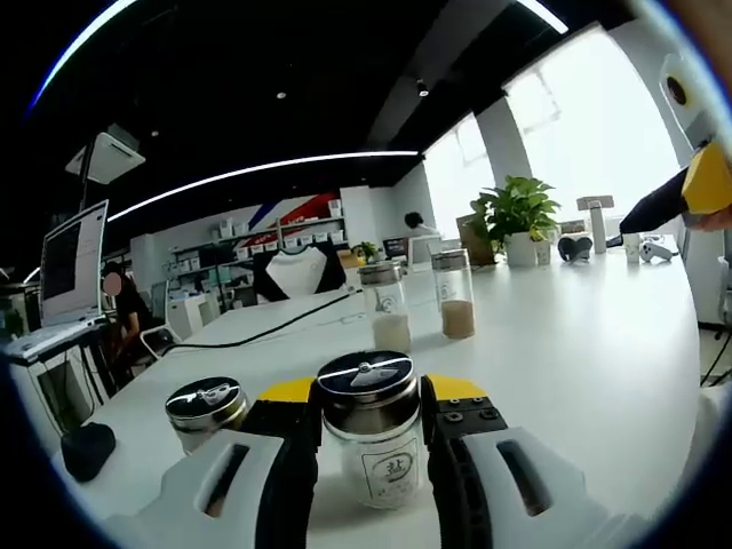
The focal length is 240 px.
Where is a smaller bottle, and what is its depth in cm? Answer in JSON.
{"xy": [382, 283], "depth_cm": 28.9}
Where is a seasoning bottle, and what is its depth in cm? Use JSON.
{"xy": [451, 265], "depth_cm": 30.6}
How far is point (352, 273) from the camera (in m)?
2.867
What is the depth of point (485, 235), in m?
0.875
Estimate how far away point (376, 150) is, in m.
3.954
